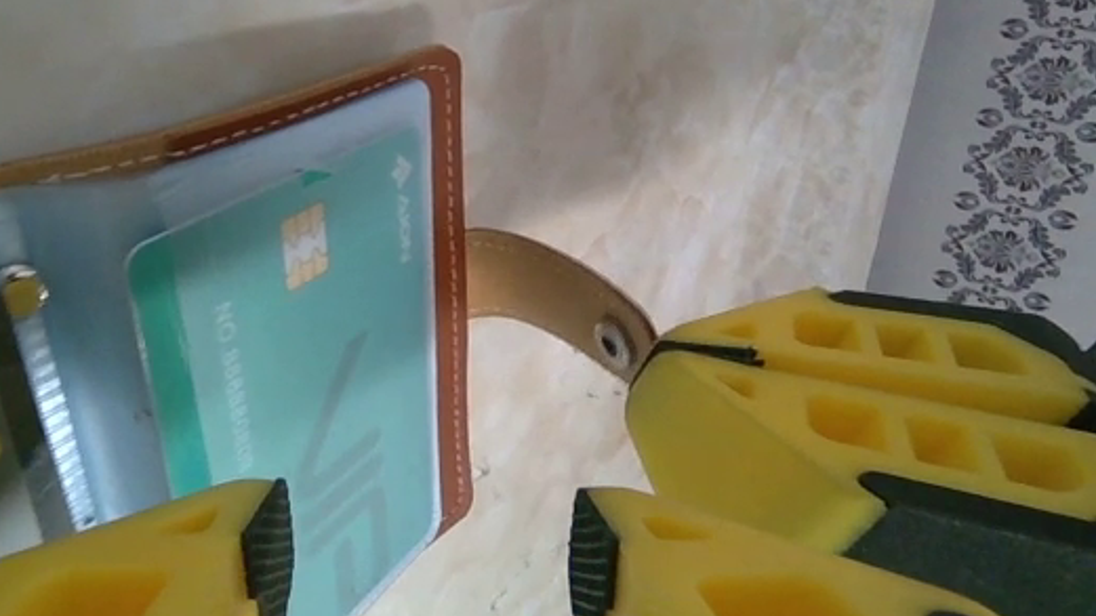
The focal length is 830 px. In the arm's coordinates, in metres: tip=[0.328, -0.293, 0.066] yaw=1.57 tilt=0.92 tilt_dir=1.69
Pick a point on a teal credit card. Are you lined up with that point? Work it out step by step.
Teal credit card: pixel (282, 308)
Where the gripper would land if lowered straight down: (231, 416)
Gap right in the picture ≈ 0.010 m
Gap up in the picture ≈ 0.013 m
Picture right, in the arm's axes = (cos(yaw), sin(yaw)) = (cos(1.57), sin(1.57)) = (0.001, 1.000)
Picture up, in the arm's axes = (-sin(yaw), cos(yaw)) = (-1.000, 0.001)
Move = gap right × picture right + gap up × picture up = 0.010 × (0.001, 1.000) + 0.013 × (-1.000, 0.001) = (-0.013, 0.010) m
Target = tip + move = (0.328, -0.293) + (-0.013, 0.010) = (0.315, -0.283) m
Length of the move = √((-0.013)² + 0.010²) = 0.016 m
Lined up (within 0.02 m)? 0.016 < 0.02, so yes
